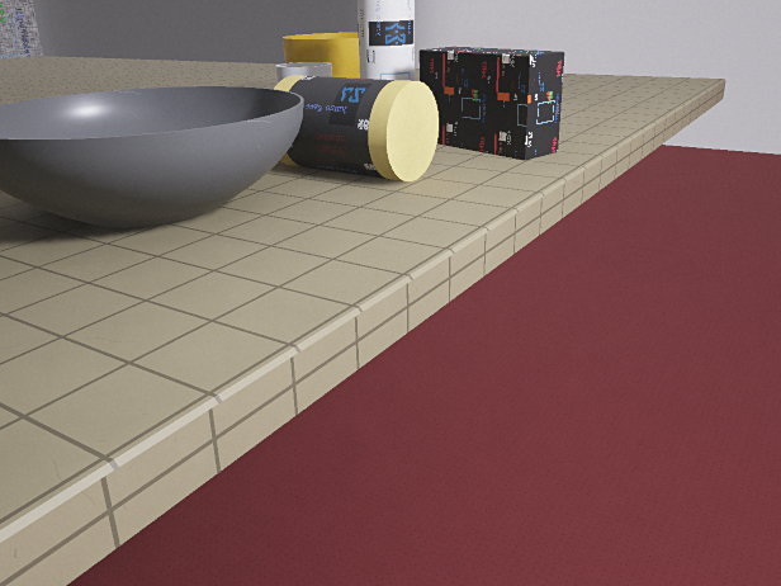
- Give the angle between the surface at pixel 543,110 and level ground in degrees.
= 90
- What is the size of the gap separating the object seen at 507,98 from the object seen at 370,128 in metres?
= 0.07
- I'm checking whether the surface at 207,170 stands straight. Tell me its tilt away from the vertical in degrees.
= 33
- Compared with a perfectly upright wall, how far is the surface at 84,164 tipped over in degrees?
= 20
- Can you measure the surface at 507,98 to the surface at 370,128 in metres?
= 0.14
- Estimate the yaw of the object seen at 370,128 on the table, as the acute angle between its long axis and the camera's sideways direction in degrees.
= 34
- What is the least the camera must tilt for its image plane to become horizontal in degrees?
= 67
